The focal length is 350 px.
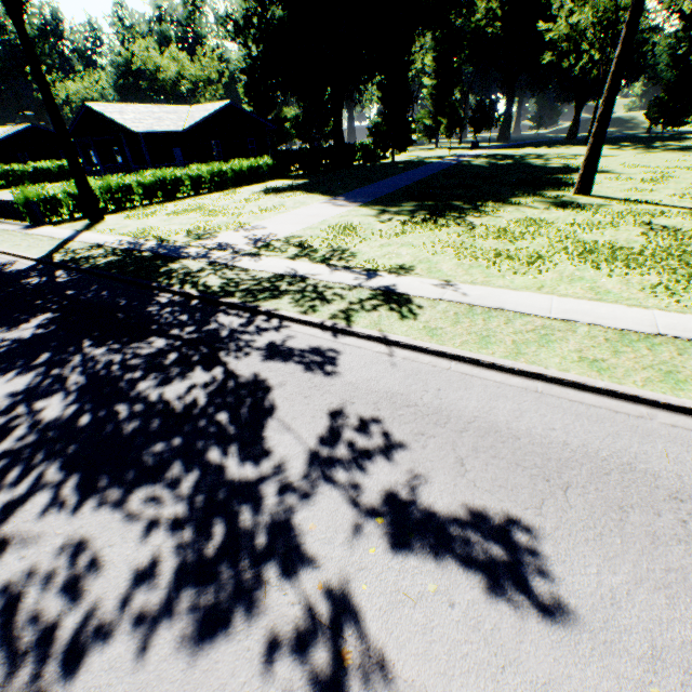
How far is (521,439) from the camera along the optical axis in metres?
4.50

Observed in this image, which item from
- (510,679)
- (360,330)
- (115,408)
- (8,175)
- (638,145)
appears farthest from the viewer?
(638,145)

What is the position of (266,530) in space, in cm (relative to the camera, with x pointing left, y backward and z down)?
(83, -363, 194)

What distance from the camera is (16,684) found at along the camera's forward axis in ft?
8.82

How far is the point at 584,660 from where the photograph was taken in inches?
104

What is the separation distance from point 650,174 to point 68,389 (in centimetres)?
3298

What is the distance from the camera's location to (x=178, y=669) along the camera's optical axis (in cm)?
271

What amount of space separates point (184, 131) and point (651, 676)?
38554 millimetres

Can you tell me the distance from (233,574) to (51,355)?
647 centimetres

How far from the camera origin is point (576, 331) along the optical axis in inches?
256

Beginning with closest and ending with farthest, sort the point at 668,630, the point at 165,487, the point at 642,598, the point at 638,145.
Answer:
the point at 668,630, the point at 642,598, the point at 165,487, the point at 638,145

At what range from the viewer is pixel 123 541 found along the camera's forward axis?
3619 millimetres

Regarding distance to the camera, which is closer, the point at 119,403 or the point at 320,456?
the point at 320,456

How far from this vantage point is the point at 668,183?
20.0 m

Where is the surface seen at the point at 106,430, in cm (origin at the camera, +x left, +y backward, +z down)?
(349, -505, 124)

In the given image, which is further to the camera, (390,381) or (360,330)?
(360,330)

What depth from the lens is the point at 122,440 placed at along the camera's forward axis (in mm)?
4859

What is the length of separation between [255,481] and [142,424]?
7.25 feet

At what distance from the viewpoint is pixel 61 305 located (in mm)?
9258

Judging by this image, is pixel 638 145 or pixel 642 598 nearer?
pixel 642 598

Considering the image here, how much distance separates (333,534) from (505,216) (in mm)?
15586

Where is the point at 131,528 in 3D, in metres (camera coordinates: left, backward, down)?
(2.32, -3.74, 1.97)

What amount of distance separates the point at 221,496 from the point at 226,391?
202cm
